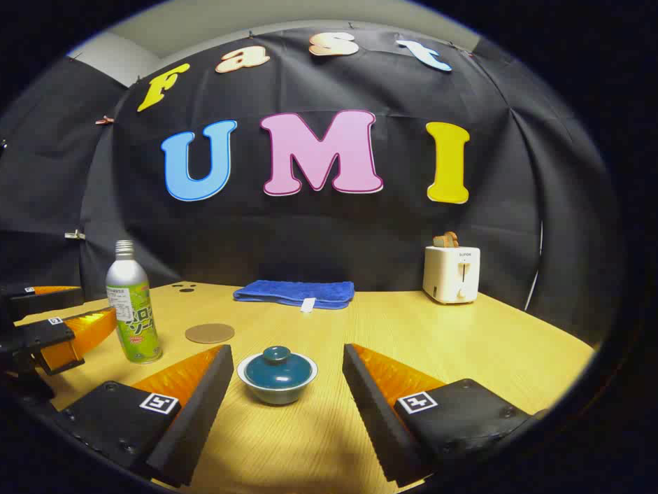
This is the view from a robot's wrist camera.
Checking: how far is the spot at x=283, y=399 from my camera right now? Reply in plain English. Estimated at 6.6 inches.
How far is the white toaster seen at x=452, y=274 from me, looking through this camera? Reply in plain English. About 20.6 inches from the camera.
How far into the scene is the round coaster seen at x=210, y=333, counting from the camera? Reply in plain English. It's 13.8 inches away.
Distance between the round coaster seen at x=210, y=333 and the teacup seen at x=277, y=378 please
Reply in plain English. roughly 10.3 inches
